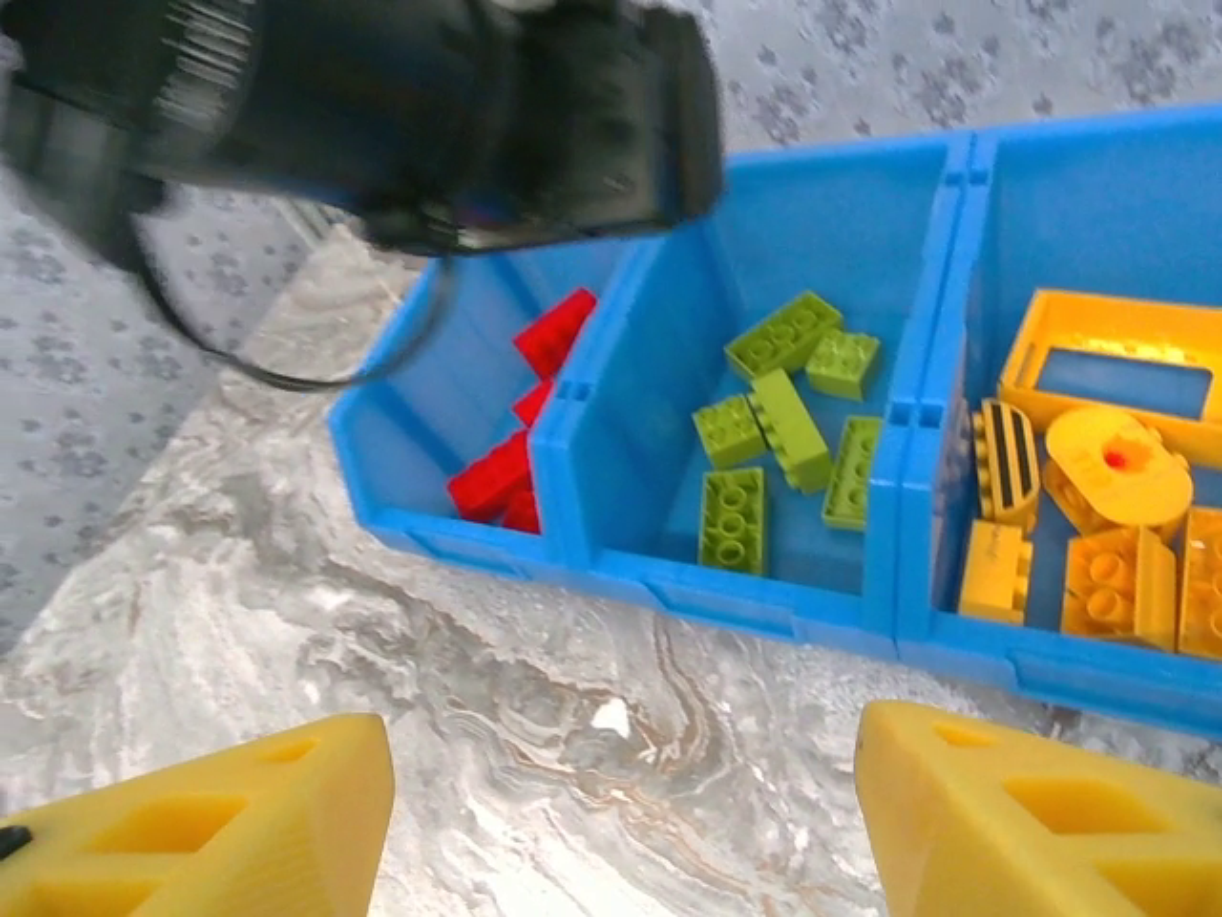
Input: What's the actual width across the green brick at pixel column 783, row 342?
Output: 3.8 centimetres
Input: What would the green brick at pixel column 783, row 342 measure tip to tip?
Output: 6.8 centimetres
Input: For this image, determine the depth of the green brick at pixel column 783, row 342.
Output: 43.9 centimetres
